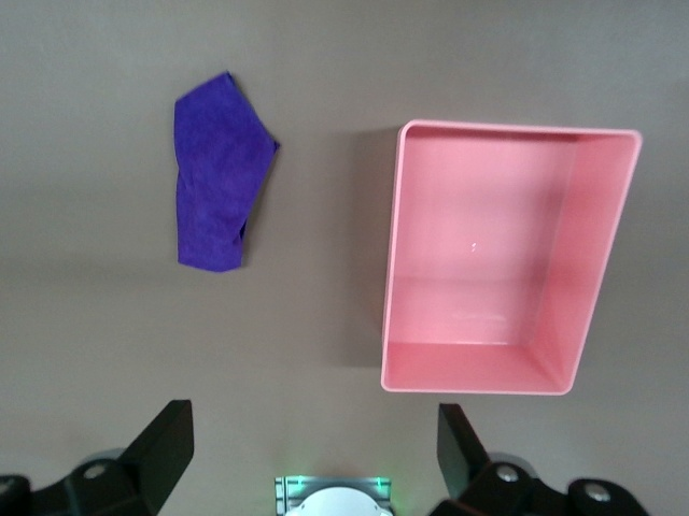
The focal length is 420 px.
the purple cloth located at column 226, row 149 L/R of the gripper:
left
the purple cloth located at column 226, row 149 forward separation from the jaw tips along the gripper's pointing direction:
34.9 centimetres
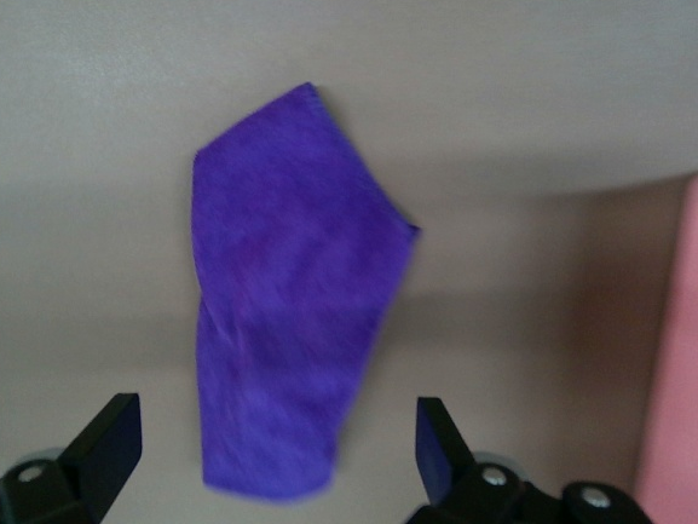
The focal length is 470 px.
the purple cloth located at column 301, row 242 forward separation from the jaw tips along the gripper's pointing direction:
9.0 centimetres
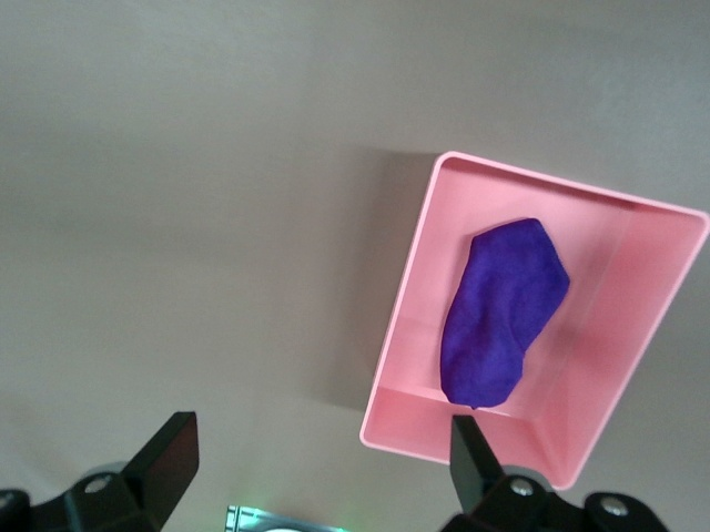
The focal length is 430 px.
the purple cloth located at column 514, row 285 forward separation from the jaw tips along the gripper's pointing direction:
30.8 centimetres
